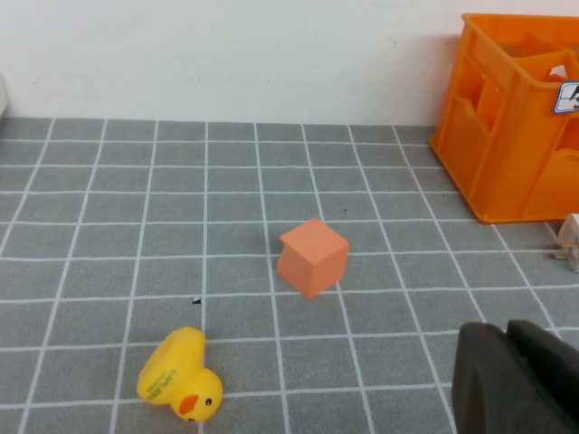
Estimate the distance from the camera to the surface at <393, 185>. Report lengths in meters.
0.512
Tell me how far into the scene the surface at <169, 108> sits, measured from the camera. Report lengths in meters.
0.568
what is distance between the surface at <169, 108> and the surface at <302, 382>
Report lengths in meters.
0.341
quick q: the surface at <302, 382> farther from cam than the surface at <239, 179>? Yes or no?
No.
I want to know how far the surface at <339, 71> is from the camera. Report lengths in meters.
0.553
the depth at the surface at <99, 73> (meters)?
0.538
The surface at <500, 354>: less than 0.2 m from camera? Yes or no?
Yes.
